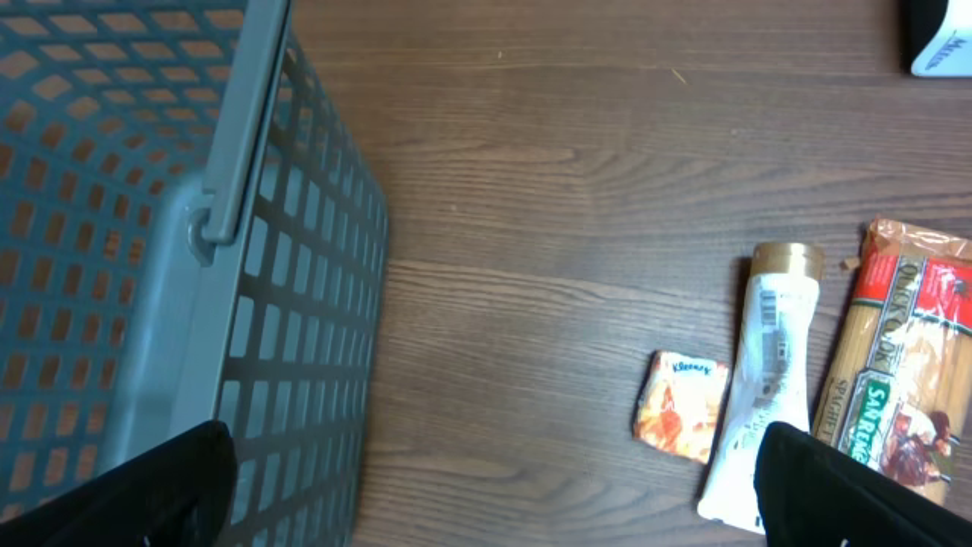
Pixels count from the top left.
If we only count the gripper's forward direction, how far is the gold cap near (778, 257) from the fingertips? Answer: 26.4 cm
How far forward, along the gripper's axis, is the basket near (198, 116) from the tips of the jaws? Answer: 34.4 cm
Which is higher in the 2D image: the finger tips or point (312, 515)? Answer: the finger tips
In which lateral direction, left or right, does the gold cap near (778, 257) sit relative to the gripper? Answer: right
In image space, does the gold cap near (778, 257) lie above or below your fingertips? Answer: above
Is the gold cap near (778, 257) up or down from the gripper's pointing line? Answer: down
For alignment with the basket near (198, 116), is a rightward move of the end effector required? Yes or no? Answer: no
